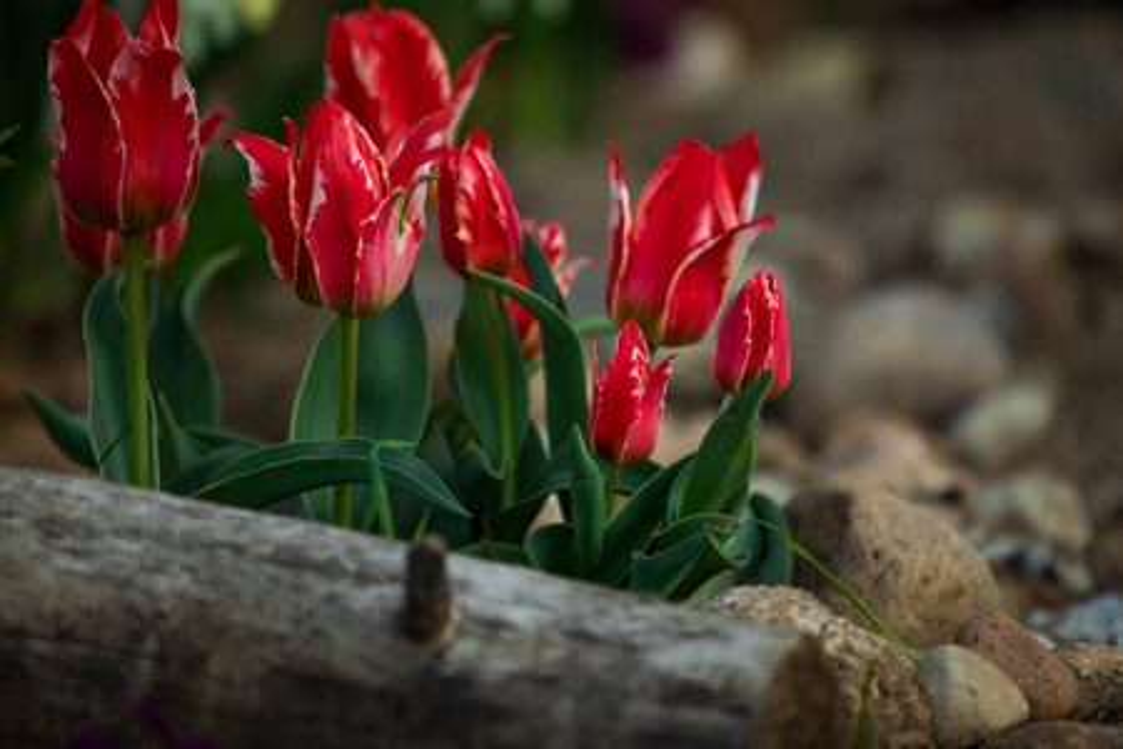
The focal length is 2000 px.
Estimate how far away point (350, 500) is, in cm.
65.7
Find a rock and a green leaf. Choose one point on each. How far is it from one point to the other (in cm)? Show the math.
Rock: pixel (889, 562), depth ≈ 72.4 cm
Green leaf: pixel (323, 473), depth ≈ 60.9 cm
Gap across the image ≈ 19.5 cm
Depth gap = 72.4 − 60.9 = 11.5 cm
Total distance = √(gap across the image² + depth gap²) = √(19.5² + 11.5²) = 22.6 cm
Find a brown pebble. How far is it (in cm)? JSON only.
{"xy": [1024, 662], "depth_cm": 65.3}
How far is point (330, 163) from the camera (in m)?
0.58
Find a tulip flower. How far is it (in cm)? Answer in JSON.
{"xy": [340, 208], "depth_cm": 58.7}
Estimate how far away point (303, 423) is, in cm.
66.9
